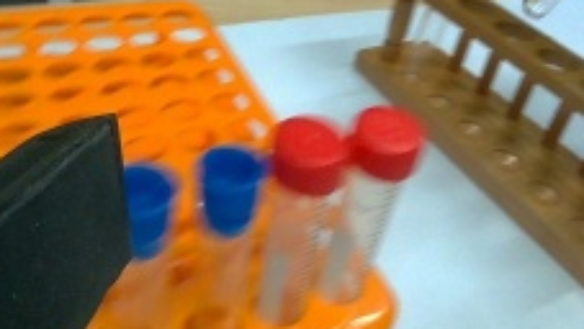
Measured across, the blue cap at (x=232, y=168) comes to 0.013 meters.
Lengthwise, the blue cap at (x=232, y=168) comes in at around 0.021 meters.
Of the wooden rack and the orange plastic tray, the camera is closer to the orange plastic tray.
The z-distance from the camera to the blue cap at (x=232, y=168) is 0.134 meters.
